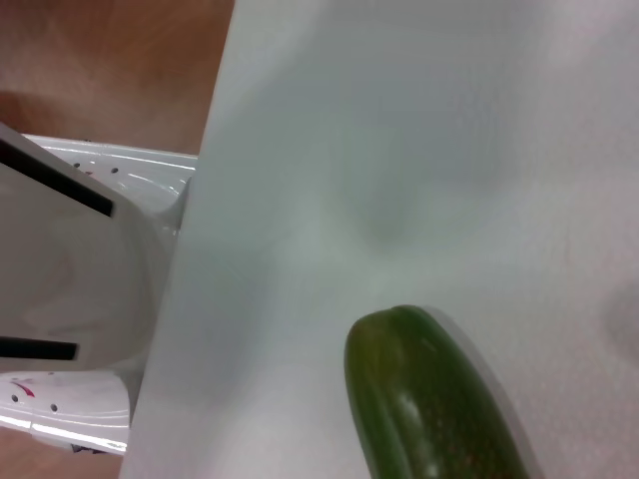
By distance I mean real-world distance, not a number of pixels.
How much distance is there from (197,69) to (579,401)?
1188 millimetres

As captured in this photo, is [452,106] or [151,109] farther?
[151,109]

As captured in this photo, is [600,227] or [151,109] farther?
[151,109]

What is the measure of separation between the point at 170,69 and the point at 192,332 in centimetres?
114.8

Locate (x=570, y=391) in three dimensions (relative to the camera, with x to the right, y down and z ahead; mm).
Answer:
(83, 51, 208)

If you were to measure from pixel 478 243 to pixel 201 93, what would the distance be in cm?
112.1

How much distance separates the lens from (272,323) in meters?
0.227

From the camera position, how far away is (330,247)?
0.750 ft

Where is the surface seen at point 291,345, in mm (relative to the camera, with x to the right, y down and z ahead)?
(-13, 39, 225)

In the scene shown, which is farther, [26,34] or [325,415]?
[26,34]

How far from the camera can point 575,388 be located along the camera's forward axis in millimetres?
208

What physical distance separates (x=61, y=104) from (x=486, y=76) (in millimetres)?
1269

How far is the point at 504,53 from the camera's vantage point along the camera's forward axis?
23.0cm

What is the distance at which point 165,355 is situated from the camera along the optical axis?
23.2 centimetres

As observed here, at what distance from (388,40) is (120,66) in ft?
3.915

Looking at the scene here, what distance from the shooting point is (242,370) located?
226 mm

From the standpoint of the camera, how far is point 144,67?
1286 mm

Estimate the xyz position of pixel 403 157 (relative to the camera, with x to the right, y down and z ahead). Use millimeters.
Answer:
(29, -32, 229)

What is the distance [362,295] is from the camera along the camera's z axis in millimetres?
223

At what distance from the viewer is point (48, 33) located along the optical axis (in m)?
1.351

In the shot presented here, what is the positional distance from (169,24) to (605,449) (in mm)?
1287
